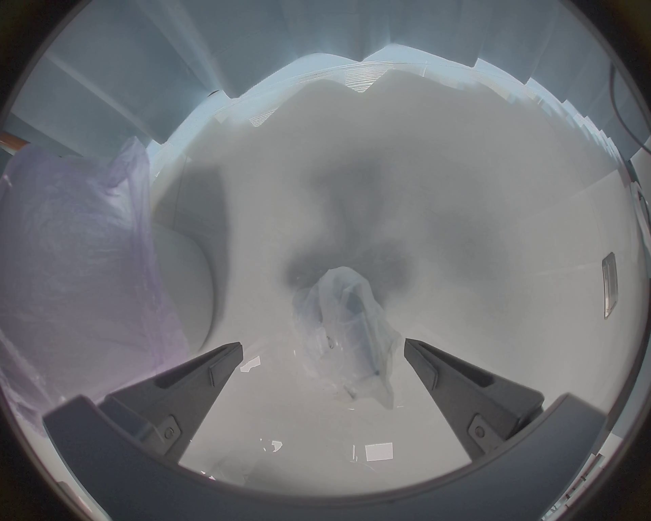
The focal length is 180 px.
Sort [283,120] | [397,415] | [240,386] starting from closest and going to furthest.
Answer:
[397,415], [240,386], [283,120]

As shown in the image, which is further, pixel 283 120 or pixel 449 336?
pixel 283 120

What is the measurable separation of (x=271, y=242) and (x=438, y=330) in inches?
7.81

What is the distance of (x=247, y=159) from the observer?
0.21 metres

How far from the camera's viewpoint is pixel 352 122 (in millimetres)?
193

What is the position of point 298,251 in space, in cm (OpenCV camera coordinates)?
(-2.8, -0.9, 18.4)

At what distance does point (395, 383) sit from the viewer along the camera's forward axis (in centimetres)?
14.2

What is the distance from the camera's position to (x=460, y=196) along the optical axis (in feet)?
0.51

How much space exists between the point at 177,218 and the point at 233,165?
0.12 meters

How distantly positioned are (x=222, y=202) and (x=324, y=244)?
0.15 m

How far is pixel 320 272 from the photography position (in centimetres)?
17.6

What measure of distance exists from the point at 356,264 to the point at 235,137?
27.4 centimetres

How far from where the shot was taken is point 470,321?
0.459 feet

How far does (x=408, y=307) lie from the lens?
0.507 ft

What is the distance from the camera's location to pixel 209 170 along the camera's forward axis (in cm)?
22.4

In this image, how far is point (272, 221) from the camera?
194mm

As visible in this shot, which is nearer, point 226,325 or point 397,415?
point 397,415

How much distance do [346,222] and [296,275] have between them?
76 millimetres

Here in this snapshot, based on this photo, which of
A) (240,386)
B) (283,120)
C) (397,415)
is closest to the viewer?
(397,415)

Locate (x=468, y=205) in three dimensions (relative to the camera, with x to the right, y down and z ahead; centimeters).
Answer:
(15.6, -6.0, 15.4)

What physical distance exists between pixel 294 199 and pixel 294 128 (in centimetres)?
11.6

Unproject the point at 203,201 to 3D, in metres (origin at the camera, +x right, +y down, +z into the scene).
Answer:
(-0.176, -0.084, 0.214)
